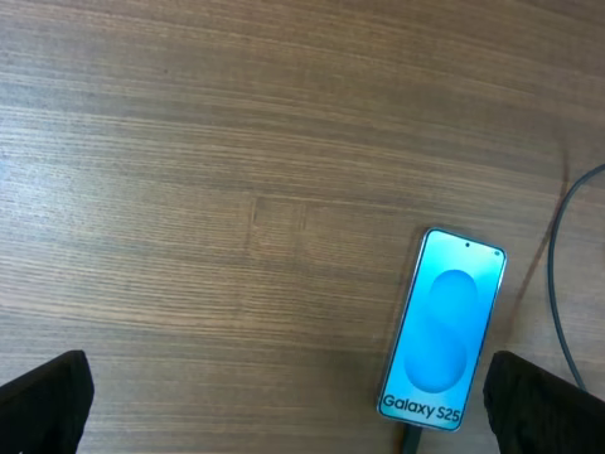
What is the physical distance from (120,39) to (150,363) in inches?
8.76

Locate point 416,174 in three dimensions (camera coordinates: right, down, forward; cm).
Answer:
(8.8, -4.0, 31.7)

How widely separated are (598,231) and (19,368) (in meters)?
0.456

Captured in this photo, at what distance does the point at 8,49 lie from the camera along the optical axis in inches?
10.24

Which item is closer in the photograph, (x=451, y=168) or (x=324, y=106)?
(x=324, y=106)

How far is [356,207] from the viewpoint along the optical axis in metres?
0.307

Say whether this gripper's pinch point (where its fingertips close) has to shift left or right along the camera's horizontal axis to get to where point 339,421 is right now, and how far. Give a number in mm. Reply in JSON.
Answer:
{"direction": "right", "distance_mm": 31}

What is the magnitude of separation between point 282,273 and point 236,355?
0.219 feet

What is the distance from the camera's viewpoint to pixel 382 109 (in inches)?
12.25

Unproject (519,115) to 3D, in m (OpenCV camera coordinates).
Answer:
(0.177, -0.091, 0.335)

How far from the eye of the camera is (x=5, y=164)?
0.260 metres

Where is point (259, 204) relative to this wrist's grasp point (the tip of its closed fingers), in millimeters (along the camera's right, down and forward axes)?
(-28, -50, 198)

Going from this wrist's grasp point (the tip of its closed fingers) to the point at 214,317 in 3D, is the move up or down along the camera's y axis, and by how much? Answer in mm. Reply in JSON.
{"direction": "down", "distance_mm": 29}

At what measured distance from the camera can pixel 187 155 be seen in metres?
0.283

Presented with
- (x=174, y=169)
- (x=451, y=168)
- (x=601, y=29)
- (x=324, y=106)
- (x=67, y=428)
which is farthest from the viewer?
(x=601, y=29)

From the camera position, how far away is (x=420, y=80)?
1.041 feet

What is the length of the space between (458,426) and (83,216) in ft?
1.041

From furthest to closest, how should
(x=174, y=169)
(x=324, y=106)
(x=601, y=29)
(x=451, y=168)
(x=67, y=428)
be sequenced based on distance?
(x=601, y=29)
(x=451, y=168)
(x=324, y=106)
(x=174, y=169)
(x=67, y=428)

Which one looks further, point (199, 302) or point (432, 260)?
point (432, 260)

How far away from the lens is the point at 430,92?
319mm

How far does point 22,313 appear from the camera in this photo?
26.2 centimetres

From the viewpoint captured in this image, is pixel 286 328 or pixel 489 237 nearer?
pixel 286 328

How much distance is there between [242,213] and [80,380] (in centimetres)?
20.6

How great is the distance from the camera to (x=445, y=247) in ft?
1.025

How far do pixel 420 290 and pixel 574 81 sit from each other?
22.3cm

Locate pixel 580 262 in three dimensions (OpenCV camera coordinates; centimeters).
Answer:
(23.4, 3.0, 34.7)

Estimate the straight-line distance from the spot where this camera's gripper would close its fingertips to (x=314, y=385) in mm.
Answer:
222
